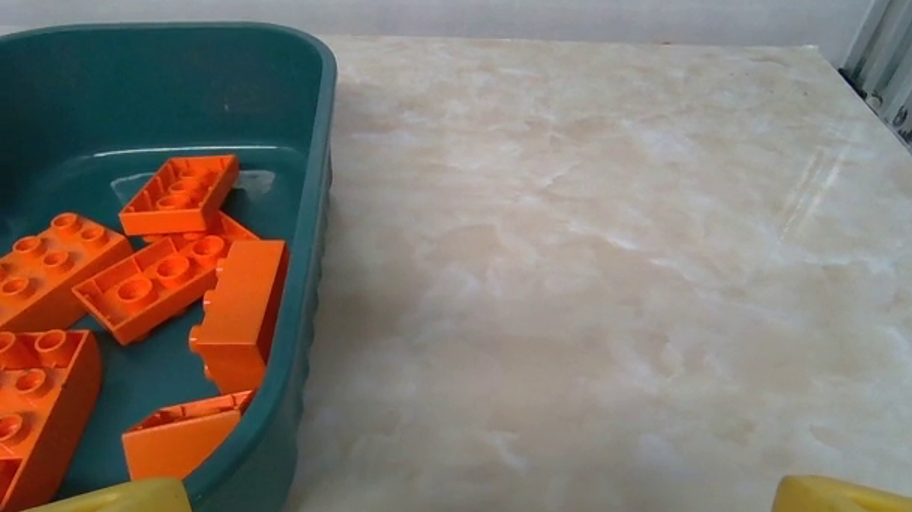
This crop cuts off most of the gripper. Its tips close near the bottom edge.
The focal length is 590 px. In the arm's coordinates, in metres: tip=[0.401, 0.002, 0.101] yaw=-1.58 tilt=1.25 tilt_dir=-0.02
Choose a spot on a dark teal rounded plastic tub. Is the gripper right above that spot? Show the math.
Dark teal rounded plastic tub: at (101, 102)
Going straight down, the gripper lands: below the image
Gap right in the image: about -0.176 m
Gap up in the image: about 0.216 m
Image right, in the arm's axes = (cos(yaw), sin(yaw)) = (cos(-1.58), sin(-1.58)) = (-0.009, -1.000)
Image up, in the arm's axes = (-sin(yaw), cos(yaw)) = (1.000, -0.009)
Move = gap right * image right + gap up * image up = -0.176 * (-0.009, -1.000) + 0.216 * (1.000, -0.009) = (0.218, 0.174) m
New position = tip + move = (0.401, 0.002) + (0.218, 0.174) = (0.619, 0.176) m
Distance to move = sqrt(0.218^2 + 0.174^2) = 0.279 m
Lined up (within 0.02 m)? 0.279 >= 0.02, so no
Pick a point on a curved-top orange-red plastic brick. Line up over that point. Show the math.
Curved-top orange-red plastic brick: at (177, 202)
Going straight down, the gripper lands: below the image
Gap right in the image: about -0.122 m
Gap up in the image: about 0.157 m
Image right, in the arm's axes = (cos(yaw), sin(yaw)) = (cos(-1.58), sin(-1.58)) = (-0.009, -1.000)
Image up, in the arm's axes = (-sin(yaw), cos(yaw)) = (1.000, -0.009)
Move = gap right * image right + gap up * image up = -0.122 * (-0.009, -1.000) + 0.157 * (1.000, -0.009) = (0.158, 0.121) m
New position = tip + move = (0.401, 0.002) + (0.158, 0.121) = (0.559, 0.123) m
Distance to move = sqrt(0.158^2 + 0.121^2) = 0.199 m
Already lined up (within 0.02 m)? 0.199 >= 0.02, so no
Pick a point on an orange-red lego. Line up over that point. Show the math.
Orange-red lego: at (48, 262)
Going straight down, the gripper lands: below the image
Gap right in the image: about -0.161 m
Gap up in the image: about 0.124 m
Image right, in the arm's axes = (cos(yaw), sin(yaw)) = (cos(-1.58), sin(-1.58)) = (-0.009, -1.000)
Image up, in the arm's axes = (-sin(yaw), cos(yaw)) = (1.000, -0.009)
Move = gap right * image right + gap up * image up = -0.161 * (-0.009, -1.000) + 0.124 * (1.000, -0.009) = (0.125, 0.160) m
New position = tip + move = (0.401, 0.002) + (0.125, 0.160) = (0.526, 0.162) m
Distance to move = sqrt(0.125^2 + 0.160^2) = 0.203 m
Already lined up (within 0.02 m)? 0.203 >= 0.02, so no
